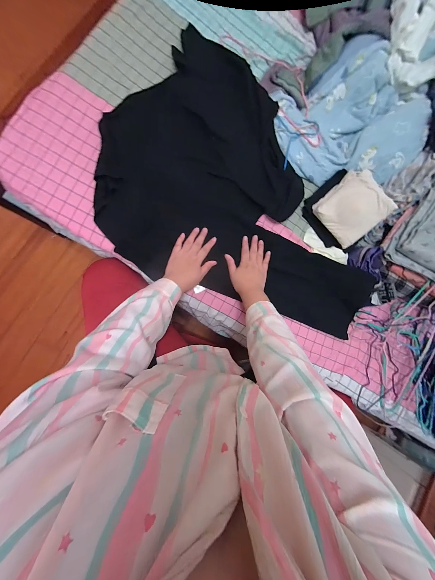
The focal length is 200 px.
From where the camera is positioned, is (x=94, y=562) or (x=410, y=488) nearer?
(x=94, y=562)

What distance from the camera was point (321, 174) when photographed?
2.064ft

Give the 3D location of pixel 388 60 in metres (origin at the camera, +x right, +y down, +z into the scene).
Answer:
(0.473, -0.635, 0.567)

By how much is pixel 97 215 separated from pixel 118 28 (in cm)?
50.8

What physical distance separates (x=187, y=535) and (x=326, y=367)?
0.593m

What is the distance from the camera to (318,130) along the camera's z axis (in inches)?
23.81

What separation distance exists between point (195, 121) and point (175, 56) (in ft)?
0.640

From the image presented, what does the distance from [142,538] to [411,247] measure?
0.790 metres

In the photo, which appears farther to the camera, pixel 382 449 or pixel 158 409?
pixel 382 449

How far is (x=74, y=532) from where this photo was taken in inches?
5.69

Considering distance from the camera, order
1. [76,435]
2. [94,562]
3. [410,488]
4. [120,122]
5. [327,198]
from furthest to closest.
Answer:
[410,488] → [327,198] → [120,122] → [76,435] → [94,562]

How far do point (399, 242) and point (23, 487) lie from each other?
86.3cm

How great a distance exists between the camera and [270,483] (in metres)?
0.196

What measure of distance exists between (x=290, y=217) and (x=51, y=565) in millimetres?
719

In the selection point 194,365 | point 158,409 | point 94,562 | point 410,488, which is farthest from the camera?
point 410,488

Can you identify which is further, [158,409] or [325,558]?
[158,409]

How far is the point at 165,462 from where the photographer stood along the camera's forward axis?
193 mm

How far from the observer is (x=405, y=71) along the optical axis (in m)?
0.577

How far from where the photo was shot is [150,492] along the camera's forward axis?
0.169m

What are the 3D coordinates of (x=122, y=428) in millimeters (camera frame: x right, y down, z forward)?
(-104, 152, 225)

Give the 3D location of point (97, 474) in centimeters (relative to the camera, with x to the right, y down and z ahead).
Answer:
(-10.5, 16.1, 17.8)

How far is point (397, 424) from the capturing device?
2.143ft

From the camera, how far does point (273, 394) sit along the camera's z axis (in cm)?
31.8
